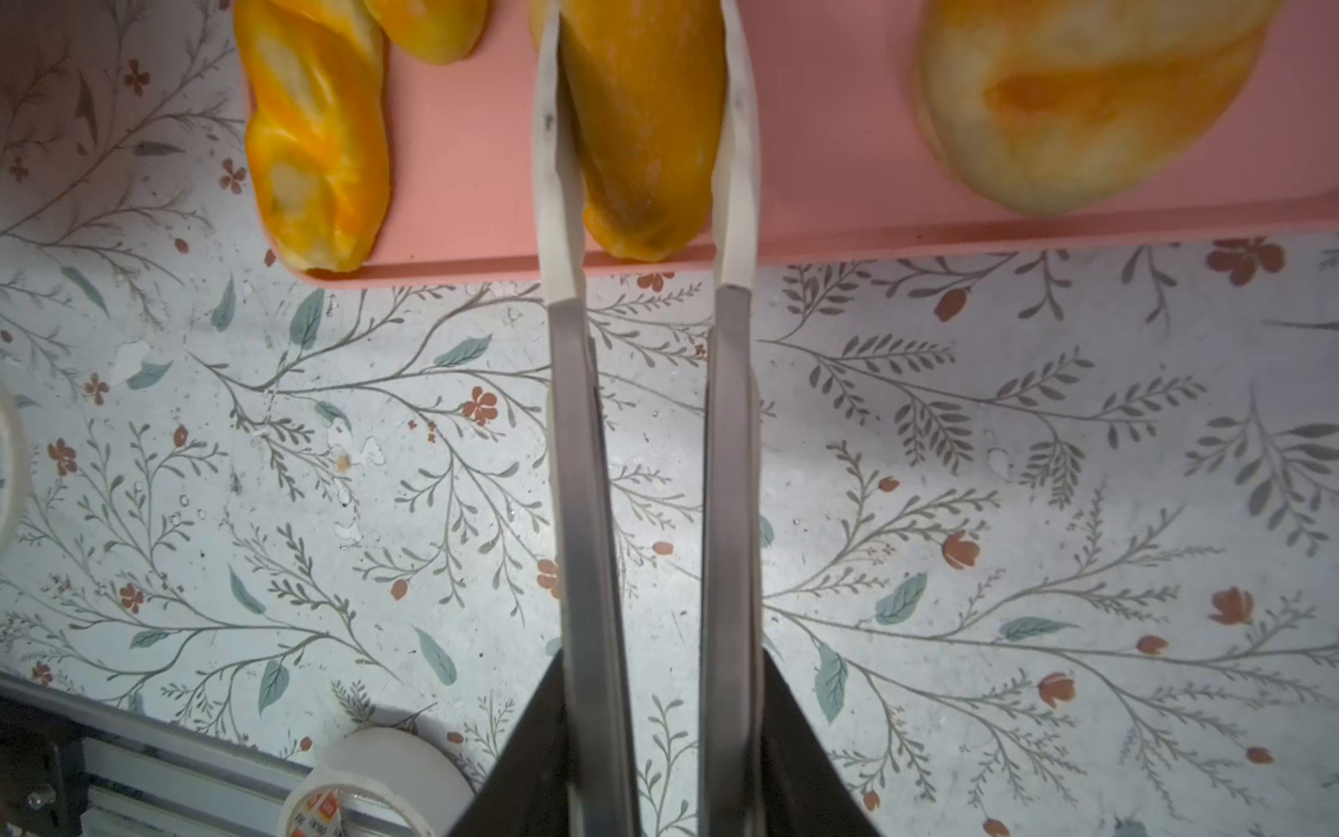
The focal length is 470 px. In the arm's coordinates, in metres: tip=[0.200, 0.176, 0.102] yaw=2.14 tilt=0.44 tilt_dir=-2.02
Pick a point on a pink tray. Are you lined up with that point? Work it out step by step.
Pink tray: pixel (834, 182)
Going straight down, the gripper lands at: (660, 673)
Offset right in the picture ≈ 0.039 m
Offset up in the picture ≈ 0.114 m
Picture right, in the arm's axes = (cos(yaw), sin(yaw)) = (cos(2.14), sin(2.14)) = (-0.539, 0.842)
Picture up, in the arm's axes = (-sin(yaw), cos(yaw)) = (-0.842, -0.539)
Move = offset right × picture right + offset up × picture up = 0.039 × (-0.539, 0.842) + 0.114 × (-0.842, -0.539) = (-0.117, -0.029) m
New position = tip + move = (0.200, 0.176) + (-0.117, -0.029) = (0.083, 0.147) m
Distance to move = √((-0.117)² + (-0.029)²) = 0.121 m
Lined up (within 0.02 m)? 0.121 ≥ 0.02, so no
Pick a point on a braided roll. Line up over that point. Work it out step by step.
Braided roll: pixel (319, 145)
Going straight down, the gripper lands at: (660, 673)
Offset right in the picture ≈ -0.136 m
Offset up in the picture ≈ 0.129 m
Picture right, in the arm's axes = (cos(yaw), sin(yaw)) = (cos(2.14), sin(2.14)) = (-0.539, 0.842)
Picture up, in the arm's axes = (-sin(yaw), cos(yaw)) = (-0.842, -0.539)
Move = offset right × picture right + offset up × picture up = -0.136 × (-0.539, 0.842) + 0.129 × (-0.842, -0.539) = (-0.035, -0.184) m
New position = tip + move = (0.200, 0.176) + (-0.035, -0.184) = (0.165, -0.008) m
Distance to move = √((-0.035)² + (-0.184)²) = 0.187 m
Lined up to begin with (within 0.02 m)? 0.187 ≥ 0.02, so no
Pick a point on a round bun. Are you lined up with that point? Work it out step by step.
Round bun: pixel (1072, 95)
Going straight down, the gripper lands at: (660, 673)
Offset right in the picture ≈ 0.087 m
Offset up in the picture ≈ 0.116 m
Picture right, in the arm's axes = (cos(yaw), sin(yaw)) = (cos(2.14), sin(2.14)) = (-0.539, 0.842)
Picture up, in the arm's axes = (-sin(yaw), cos(yaw)) = (-0.842, -0.539)
Move = offset right × picture right + offset up × picture up = 0.087 × (-0.539, 0.842) + 0.116 × (-0.842, -0.539) = (-0.145, 0.011) m
New position = tip + move = (0.200, 0.176) + (-0.145, 0.011) = (0.055, 0.187) m
Distance to move = √((-0.145)² + 0.011²) = 0.145 m
Lined up (within 0.02 m)? 0.145 ≥ 0.02, so no
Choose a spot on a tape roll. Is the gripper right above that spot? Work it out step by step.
Tape roll: pixel (370, 790)
Going straight down, the gripper lands at: (660, 673)
Offset right in the picture ≈ -0.143 m
Offset up in the picture ≈ -0.112 m
Picture right, in the arm's axes = (cos(yaw), sin(yaw)) = (cos(2.14), sin(2.14)) = (-0.539, 0.842)
Picture up, in the arm's axes = (-sin(yaw), cos(yaw)) = (-0.842, -0.539)
Move = offset right × picture right + offset up × picture up = -0.143 × (-0.539, 0.842) + (-0.112) × (-0.842, -0.539) = (0.171, -0.060) m
New position = tip + move = (0.200, 0.176) + (0.171, -0.060) = (0.371, 0.116) m
Distance to move = √(0.171² + (-0.060)²) = 0.181 m
Lined up (within 0.02 m)? 0.181 ≥ 0.02, so no
